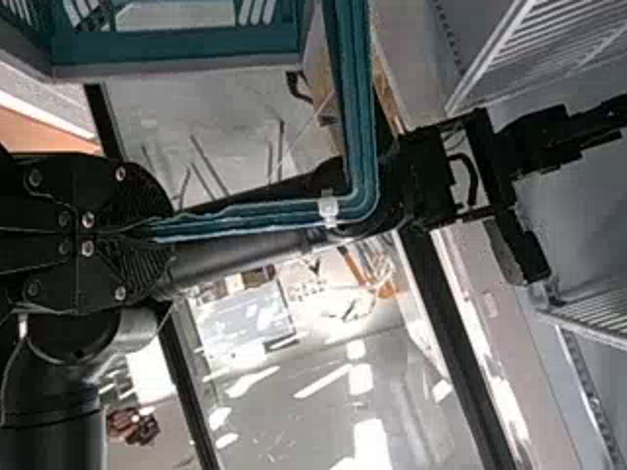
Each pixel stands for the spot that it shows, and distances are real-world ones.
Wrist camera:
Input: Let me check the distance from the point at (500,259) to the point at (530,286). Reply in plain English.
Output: Measured in 3D, the distance from the point at (500,259) to the point at (530,286) is 17.5 centimetres.
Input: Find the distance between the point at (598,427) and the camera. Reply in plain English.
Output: The point at (598,427) is at a depth of 53.7 centimetres.
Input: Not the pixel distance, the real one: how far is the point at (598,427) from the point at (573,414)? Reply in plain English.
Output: A string stretched from the point at (598,427) to the point at (573,414) would measure 3.0 centimetres.
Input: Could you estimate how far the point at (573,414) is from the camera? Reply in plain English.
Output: The point at (573,414) lies at roughly 54.7 centimetres from the camera.
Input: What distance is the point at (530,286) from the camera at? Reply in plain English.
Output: The distance from the camera to the point at (530,286) is 56.4 centimetres.
